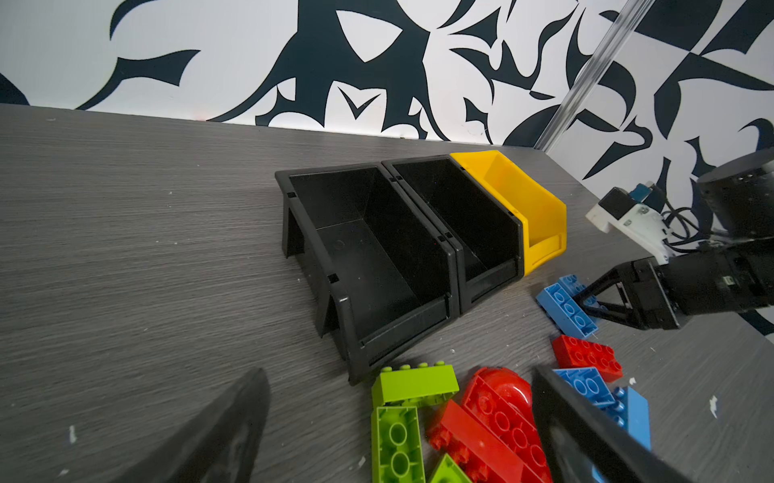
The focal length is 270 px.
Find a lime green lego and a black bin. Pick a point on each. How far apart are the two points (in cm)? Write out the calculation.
Lime green lego: pixel (396, 440), depth ≈ 19.4 cm
Black bin: pixel (372, 252), depth ≈ 32.9 cm
Offset in the image plane ≈ 12.0 cm
Depth offset = 32.9 − 19.4 = 13.5 cm
Straight-line distance = √(offset in the image plane² + depth offset²) = √(12.0² + 13.5²) = 18.1 cm
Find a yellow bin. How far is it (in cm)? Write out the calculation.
Location: (530, 202)
Edge pixels: (490, 151), (555, 256)
Apparent size = √((555 − 490)² + (256 − 151)²) = 123 px
Actual size ≈ 18.8 cm
Distance = focal length × actual size / apparent size = 270 × 18.8 / 123 = 41.3 cm
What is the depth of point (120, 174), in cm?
30.1
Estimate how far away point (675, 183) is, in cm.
59.4
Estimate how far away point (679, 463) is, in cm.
26.3
